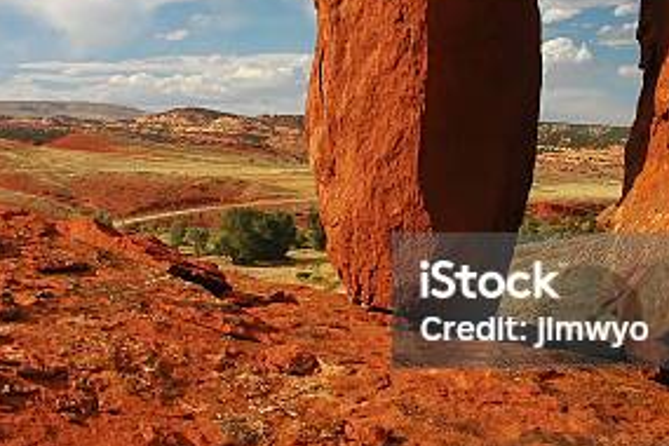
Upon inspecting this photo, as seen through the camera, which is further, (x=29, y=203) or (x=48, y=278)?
(x=29, y=203)

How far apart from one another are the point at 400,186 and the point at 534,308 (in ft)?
8.05

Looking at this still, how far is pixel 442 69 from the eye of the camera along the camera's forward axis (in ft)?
42.2

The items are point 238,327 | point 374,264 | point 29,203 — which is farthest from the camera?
point 29,203

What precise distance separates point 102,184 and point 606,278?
59.0 metres

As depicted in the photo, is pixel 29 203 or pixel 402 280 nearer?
pixel 402 280

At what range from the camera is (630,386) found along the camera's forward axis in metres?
11.5

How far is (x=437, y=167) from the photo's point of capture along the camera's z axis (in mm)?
13151

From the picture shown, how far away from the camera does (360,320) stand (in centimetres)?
1339

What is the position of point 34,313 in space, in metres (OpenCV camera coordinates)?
(-3.48, 1.04, 10.84)

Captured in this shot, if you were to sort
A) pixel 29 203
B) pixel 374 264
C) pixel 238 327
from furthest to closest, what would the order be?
pixel 29 203 > pixel 374 264 > pixel 238 327

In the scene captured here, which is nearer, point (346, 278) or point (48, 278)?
point (48, 278)

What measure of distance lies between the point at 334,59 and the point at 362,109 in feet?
3.73

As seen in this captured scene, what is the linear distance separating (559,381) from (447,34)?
4748 mm

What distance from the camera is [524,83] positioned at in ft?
46.1

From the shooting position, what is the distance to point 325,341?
12.0m

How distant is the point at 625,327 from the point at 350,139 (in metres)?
4.61

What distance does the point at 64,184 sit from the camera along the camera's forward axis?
66789mm

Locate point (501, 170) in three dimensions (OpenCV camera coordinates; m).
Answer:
(2.39, -0.78, 13.85)

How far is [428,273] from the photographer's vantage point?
1355 centimetres

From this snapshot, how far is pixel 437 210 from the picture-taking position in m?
13.2

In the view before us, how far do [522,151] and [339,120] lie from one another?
2756 millimetres

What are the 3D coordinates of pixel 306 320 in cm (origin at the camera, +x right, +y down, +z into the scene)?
(-40, 131, 1300)
